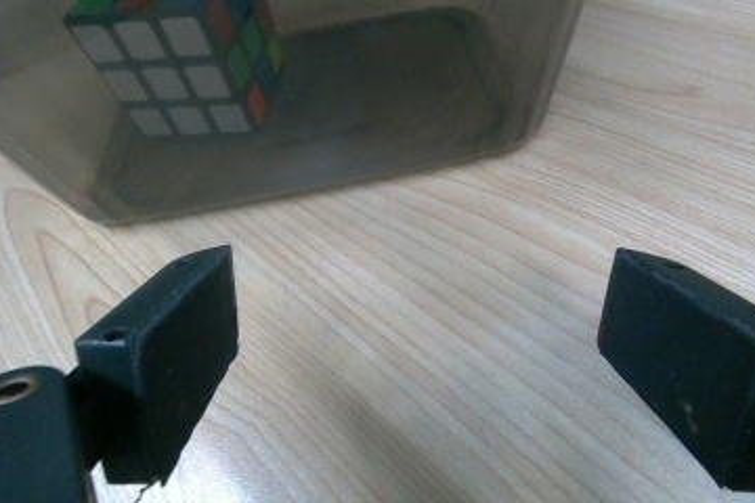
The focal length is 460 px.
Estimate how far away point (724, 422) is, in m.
0.067
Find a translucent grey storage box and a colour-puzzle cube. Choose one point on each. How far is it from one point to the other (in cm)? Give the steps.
Translucent grey storage box: at (170, 107), depth ≈ 13.7 cm
Colour-puzzle cube: at (183, 55), depth ≈ 12.4 cm
Offset in the image plane ≈ 1.4 cm
Depth offset = 13.7 - 12.4 = 1.3 cm
Straight-line distance = sqrt(offset in the image plane^2 + depth offset^2) = sqrt(1.4^2 + 1.3^2) = 1.9 cm
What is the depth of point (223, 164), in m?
0.160
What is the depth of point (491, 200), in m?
0.168
